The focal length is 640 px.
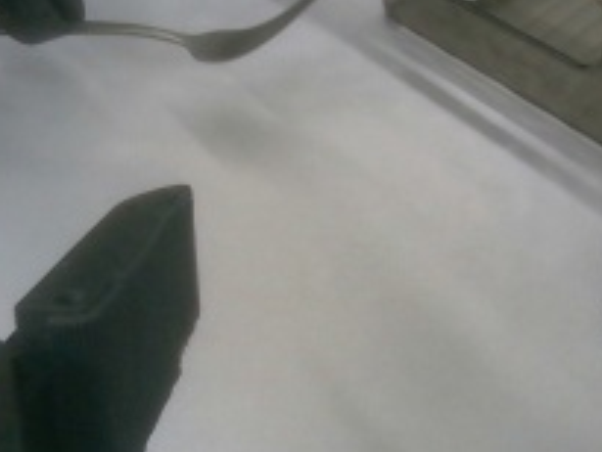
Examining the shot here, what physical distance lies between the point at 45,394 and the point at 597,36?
261mm

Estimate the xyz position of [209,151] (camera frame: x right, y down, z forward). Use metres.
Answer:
(-0.036, -0.031, 0.261)

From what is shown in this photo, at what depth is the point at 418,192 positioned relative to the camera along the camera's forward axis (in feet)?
0.76

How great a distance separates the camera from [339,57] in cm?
28.2

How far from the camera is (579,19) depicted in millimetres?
266

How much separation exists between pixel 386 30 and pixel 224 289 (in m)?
0.15

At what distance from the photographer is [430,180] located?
9.22 inches

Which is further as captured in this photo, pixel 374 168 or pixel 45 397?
pixel 374 168

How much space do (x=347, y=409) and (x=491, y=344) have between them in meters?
0.05

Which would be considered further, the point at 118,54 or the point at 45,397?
the point at 118,54

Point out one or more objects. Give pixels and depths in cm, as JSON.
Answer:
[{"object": "fork", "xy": [168, 36], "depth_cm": 28.6}]

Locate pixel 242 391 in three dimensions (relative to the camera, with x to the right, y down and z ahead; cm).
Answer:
(-1.7, 5.0, 19.9)

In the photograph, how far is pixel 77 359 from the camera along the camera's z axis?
68 mm

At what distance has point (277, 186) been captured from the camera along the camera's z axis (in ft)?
0.80

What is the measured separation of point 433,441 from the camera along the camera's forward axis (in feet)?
0.59

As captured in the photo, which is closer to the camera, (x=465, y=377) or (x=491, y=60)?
(x=465, y=377)

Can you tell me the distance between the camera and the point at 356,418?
0.19 m
